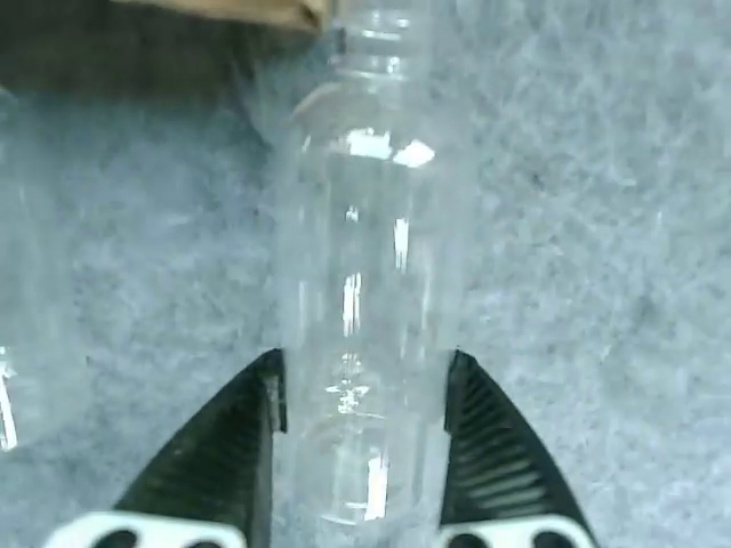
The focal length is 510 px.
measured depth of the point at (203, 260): 155mm
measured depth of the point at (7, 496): 185mm
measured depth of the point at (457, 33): 133mm
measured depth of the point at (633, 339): 162mm
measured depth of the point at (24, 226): 152mm
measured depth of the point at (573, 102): 139mm
